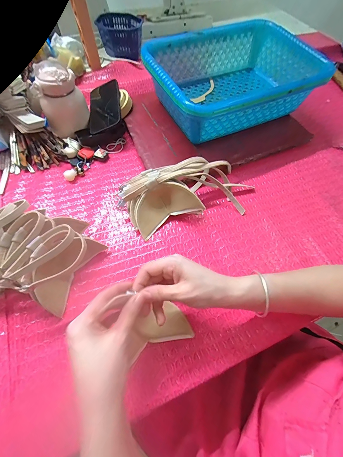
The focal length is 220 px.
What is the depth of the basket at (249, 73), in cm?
49.8
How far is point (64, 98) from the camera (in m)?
0.421
